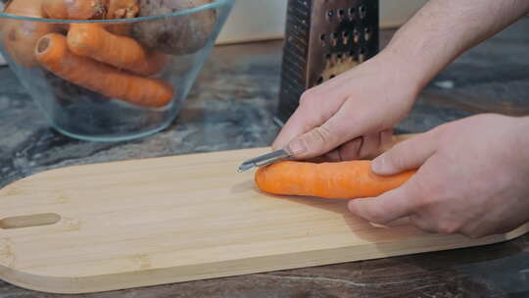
**Question:** Tell me the distance from the camera to the orange carrot at pixel x=327, y=178. [m] Round it. Leave out the unit.
**Answer:** 0.88

**Question:** Which is closer to the camera if you compare the vegetable peeler and the surface at x=464, y=144?
**Answer:** surface at x=464, y=144

**Question:** Tell me the distance from the camera to the surface at x=296, y=80. [m] Round it. Leave out the unit.
**Answer:** 1.03

**Question:** Estimate how far from the lens the surface at x=371, y=127 is. [m] Round it. Leave out the unit.
**Answer:** 0.91

**Question:** Judging from the image, how far is the vegetable peeler at pixel x=264, y=160 from the orange carrot at pixel x=327, y=178, in m? Round it. Leave out the unit.
**Answer:** 0.06

**Question:** how about the surface at x=227, y=192, is it farther than 0.4 m from the camera
Write 1 for yes and 0 for no.
**Answer:** 1

